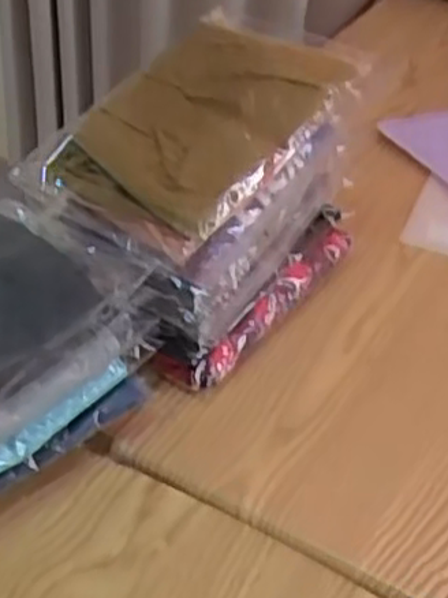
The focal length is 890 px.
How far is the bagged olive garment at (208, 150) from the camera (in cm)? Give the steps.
Endpoints: (13, 180), (363, 66)
Actual size ≈ 32.4 cm
Size in the image = √((363 − 13)² + (180 − 66)²) = 368 px
Distance = focal length × actual size ÷ size in the image = 890 × 32.4 ÷ 368 = 78.4 cm
